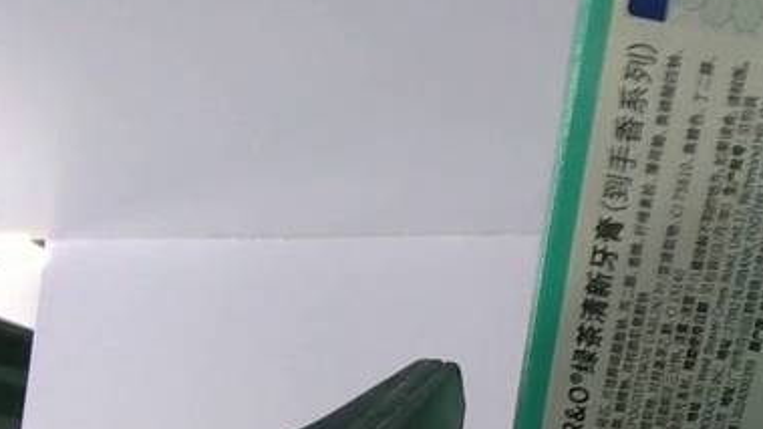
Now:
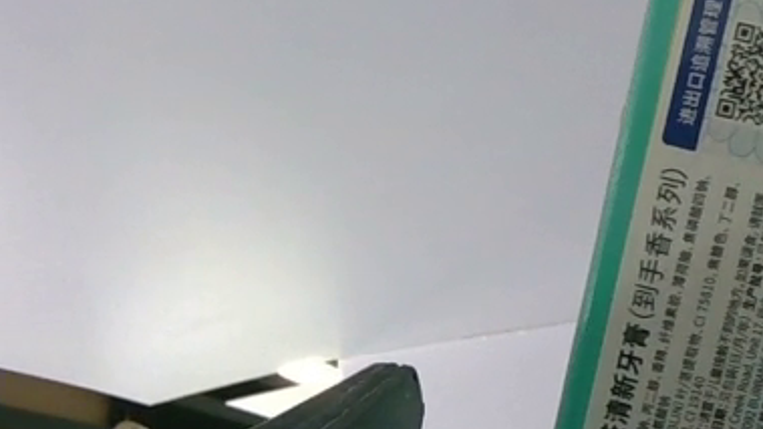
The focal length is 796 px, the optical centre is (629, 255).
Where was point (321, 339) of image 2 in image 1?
[28, 215]
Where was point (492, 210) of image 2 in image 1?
[265, 101]
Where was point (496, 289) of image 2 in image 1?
[257, 189]
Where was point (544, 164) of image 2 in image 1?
[334, 61]
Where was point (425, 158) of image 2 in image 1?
[192, 26]
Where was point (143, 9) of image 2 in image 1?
out of view
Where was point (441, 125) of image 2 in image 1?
out of view
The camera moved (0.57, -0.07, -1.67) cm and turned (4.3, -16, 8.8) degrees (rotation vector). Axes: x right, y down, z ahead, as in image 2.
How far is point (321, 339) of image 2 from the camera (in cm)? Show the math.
In image 1: (28, 215)
Lens distortion: too large to triangulate
Depth by eye ≈ 91.5 cm
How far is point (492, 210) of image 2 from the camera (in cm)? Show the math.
In image 1: (265, 101)
Lens distortion: small
Without the rotation = (265, 101) rotated by (-4.3, 16, -8.8) degrees = (498, 208)
Shift in x = 498 − 492 = 6 px, too small to triangulate
Depth by eye ≈ 67.5 cm
